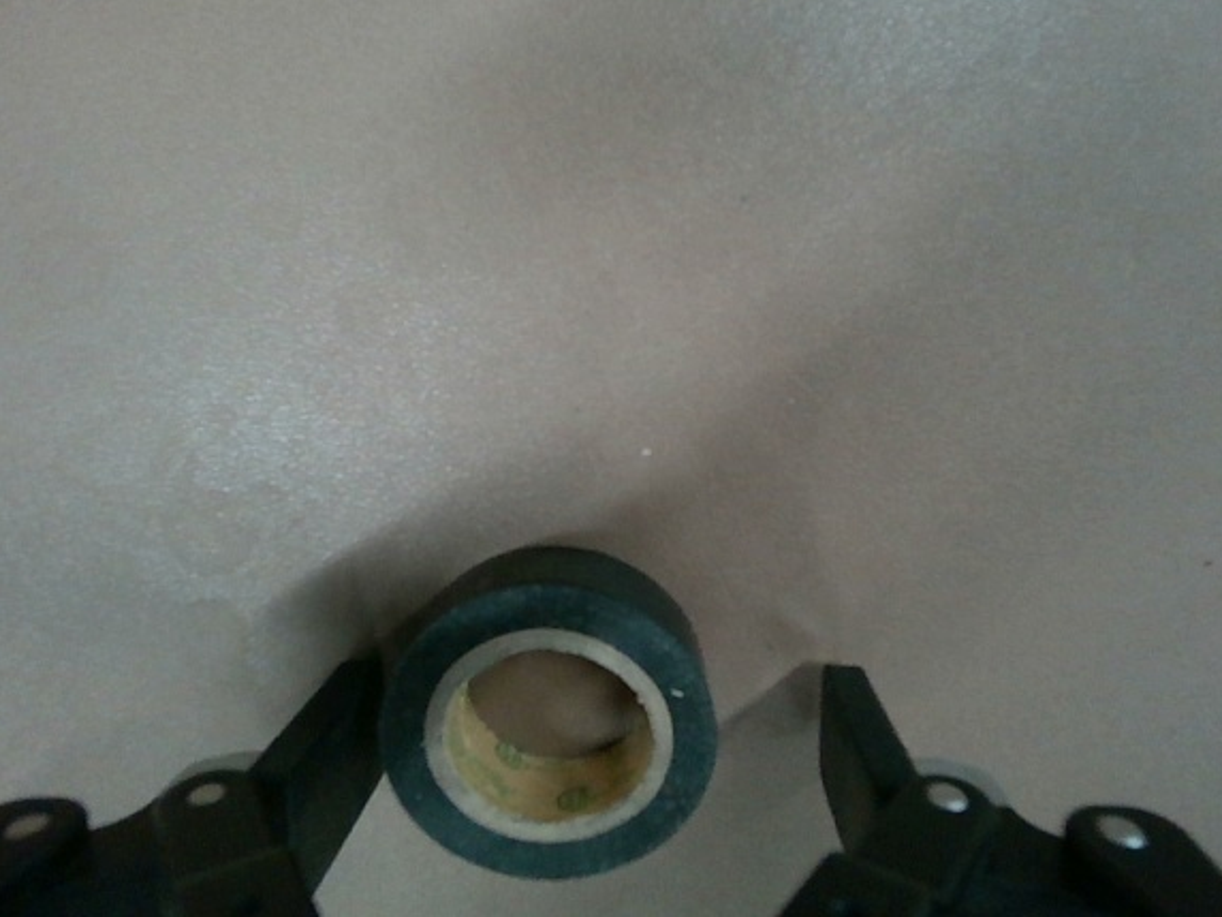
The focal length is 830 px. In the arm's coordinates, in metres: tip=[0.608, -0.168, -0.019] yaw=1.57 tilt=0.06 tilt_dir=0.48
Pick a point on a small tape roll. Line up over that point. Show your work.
Small tape roll: at (526, 811)
Spot straight below the gripper: (602, 726)
Error right in the picture ≈ -0.011 m
Error up in the picture ≈ 0.002 m
Picture right, in the arm's axes = (cos(yaw), sin(yaw)) = (cos(1.57), sin(1.57)) = (0.001, 1.000)
Picture up, in the arm's axes = (-sin(yaw), cos(yaw)) = (-1.000, 0.001)
Move = error right × picture right + error up × picture up = -0.011 × (0.001, 1.000) + 0.002 × (-1.000, 0.001) = (-0.002, -0.011) m
New position = tip + move = (0.608, -0.168) + (-0.002, -0.011) = (0.606, -0.179) m
Length of the move = √((-0.002)² + (-0.011)²) = 0.011 m
Lined up before moving (within 0.02 m)? 0.011 < 0.02, so yes
